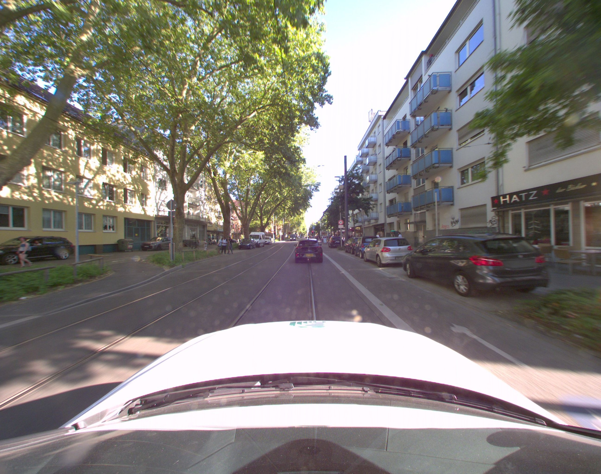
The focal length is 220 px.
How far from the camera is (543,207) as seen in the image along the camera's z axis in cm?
1010

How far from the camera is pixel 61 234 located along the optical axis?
1940cm

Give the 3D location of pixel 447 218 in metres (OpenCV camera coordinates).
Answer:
(10.86, -1.29, 17.06)

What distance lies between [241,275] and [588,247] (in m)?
13.4

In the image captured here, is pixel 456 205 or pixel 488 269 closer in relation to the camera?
pixel 488 269

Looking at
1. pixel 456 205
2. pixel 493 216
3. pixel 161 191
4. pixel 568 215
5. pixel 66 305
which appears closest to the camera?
pixel 66 305

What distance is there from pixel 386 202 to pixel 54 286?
1196 inches

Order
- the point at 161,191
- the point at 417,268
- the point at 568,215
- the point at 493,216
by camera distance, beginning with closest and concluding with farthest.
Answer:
the point at 417,268 < the point at 568,215 < the point at 493,216 < the point at 161,191

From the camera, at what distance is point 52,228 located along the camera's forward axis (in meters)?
19.0

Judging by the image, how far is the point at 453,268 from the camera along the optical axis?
618 centimetres

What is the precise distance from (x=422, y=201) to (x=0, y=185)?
22.5 meters

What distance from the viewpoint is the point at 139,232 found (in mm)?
29032

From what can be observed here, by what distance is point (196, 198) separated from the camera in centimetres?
4361

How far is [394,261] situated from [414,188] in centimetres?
1454

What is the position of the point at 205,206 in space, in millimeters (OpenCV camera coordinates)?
(-20930, -6076, 47318)

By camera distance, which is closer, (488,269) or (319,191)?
(488,269)

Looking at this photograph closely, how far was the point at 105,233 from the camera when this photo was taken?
77.6 ft

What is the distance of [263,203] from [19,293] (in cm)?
4706

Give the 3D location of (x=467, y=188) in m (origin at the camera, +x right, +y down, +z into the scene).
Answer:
(10.78, -3.08, 14.88)

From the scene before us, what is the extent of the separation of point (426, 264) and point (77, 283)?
1235 cm

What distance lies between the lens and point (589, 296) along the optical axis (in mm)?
3804

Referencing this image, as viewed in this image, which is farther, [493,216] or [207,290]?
[493,216]

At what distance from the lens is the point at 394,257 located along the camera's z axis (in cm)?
1063
